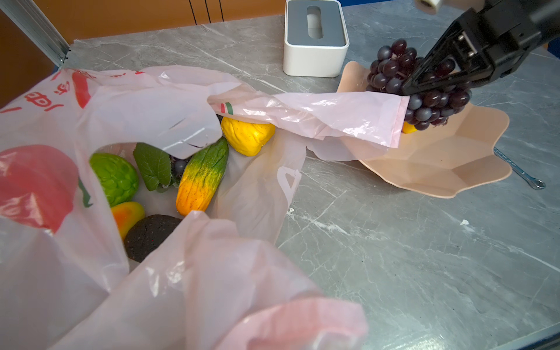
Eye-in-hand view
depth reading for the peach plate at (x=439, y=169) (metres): 0.302
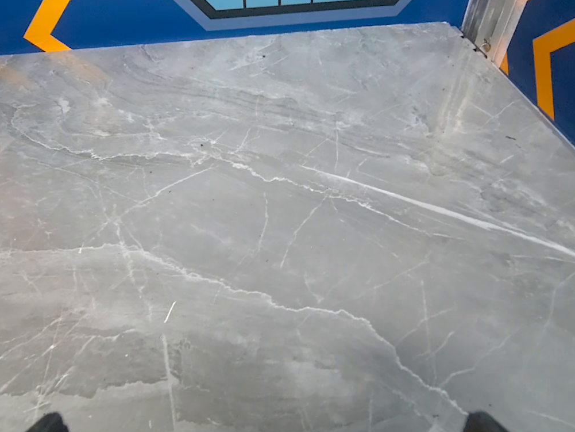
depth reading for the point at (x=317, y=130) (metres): 0.300
